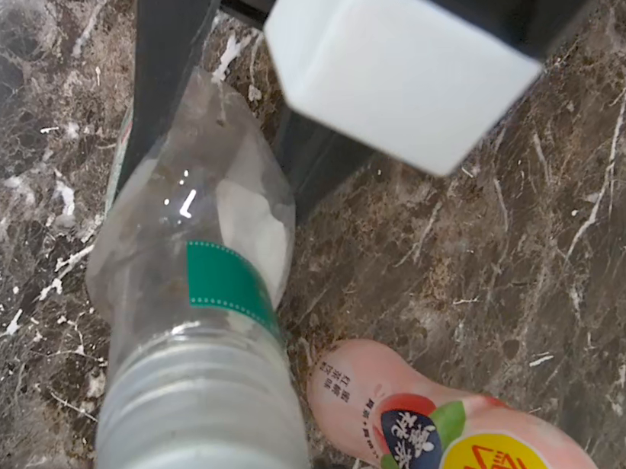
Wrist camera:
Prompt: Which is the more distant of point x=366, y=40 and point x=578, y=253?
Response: Point x=578, y=253

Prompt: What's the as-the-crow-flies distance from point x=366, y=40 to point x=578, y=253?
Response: ~47.8 centimeters

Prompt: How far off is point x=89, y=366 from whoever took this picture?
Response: ~29.5 centimeters

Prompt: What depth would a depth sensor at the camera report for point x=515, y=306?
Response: ~46.5 centimeters

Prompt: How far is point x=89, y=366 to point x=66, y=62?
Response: ~17.2 centimeters

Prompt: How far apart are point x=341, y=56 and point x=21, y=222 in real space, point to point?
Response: ~26.2 centimeters

